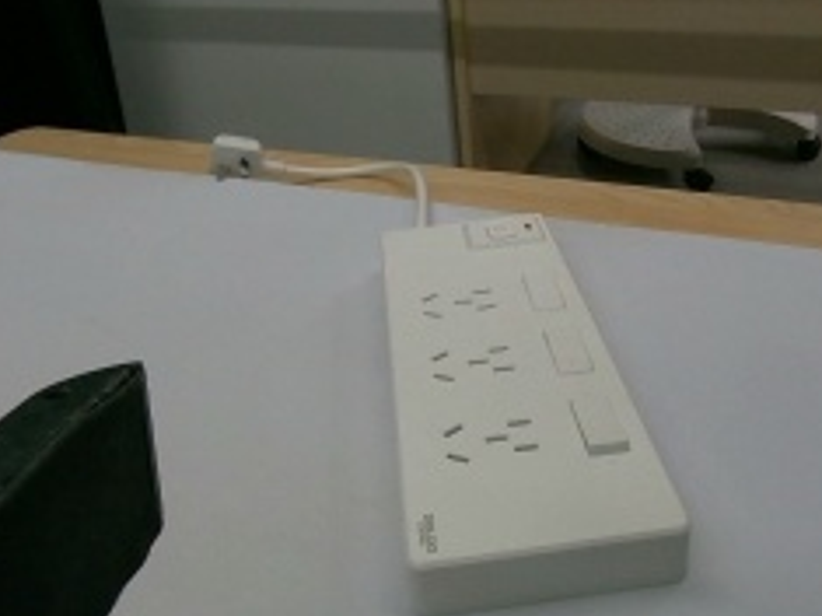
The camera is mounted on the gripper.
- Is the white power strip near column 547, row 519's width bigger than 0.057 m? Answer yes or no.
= yes
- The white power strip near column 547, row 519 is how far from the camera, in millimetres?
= 232
